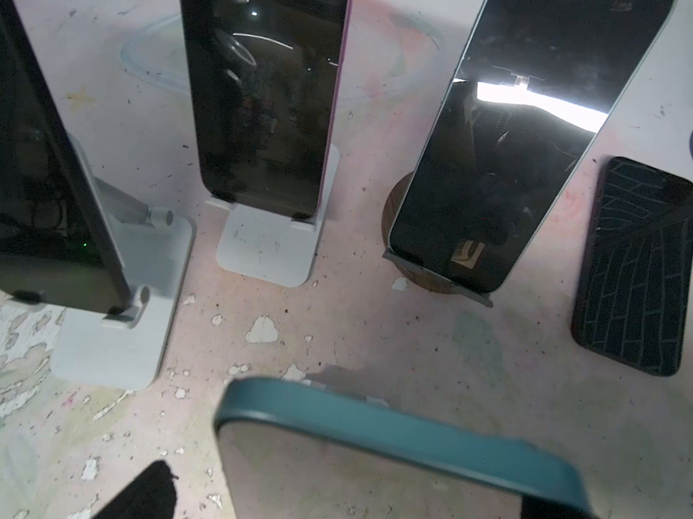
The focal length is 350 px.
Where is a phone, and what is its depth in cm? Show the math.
Position in the image: (631, 299)
Endpoints: (622, 362), (657, 169)
Size in the image = sqrt((657 - 622)^2 + (362 - 169)^2) = 196 px
Real size: about 15.0 cm
Distance = focal length * real size / size in the image = 350 * 15.0 / 196 = 26.8 cm
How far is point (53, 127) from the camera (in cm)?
12.3
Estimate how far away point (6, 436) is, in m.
0.217
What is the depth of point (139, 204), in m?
0.222
